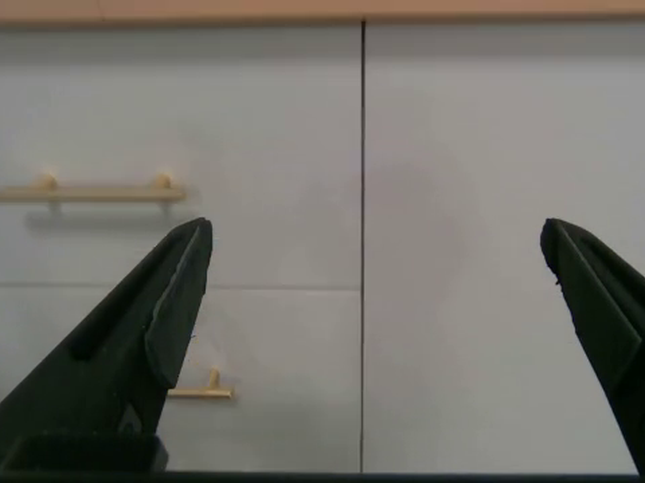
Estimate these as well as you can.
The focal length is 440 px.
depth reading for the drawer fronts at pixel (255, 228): 0.371 m
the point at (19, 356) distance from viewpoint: 0.494 m
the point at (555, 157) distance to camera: 0.317 m
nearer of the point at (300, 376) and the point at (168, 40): the point at (168, 40)
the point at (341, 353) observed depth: 0.460 m
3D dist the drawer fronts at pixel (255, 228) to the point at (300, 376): 0.200 m
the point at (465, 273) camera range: 0.386 m
